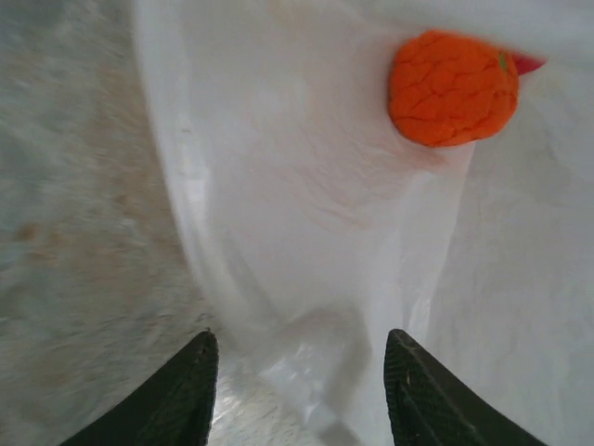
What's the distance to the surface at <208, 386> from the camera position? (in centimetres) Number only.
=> 8.7
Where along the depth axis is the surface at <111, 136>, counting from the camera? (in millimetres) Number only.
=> 115
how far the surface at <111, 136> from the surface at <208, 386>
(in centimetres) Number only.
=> 8.2
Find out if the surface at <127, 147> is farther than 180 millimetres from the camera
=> no
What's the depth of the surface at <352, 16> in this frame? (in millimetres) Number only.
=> 183
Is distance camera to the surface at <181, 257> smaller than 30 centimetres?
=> yes
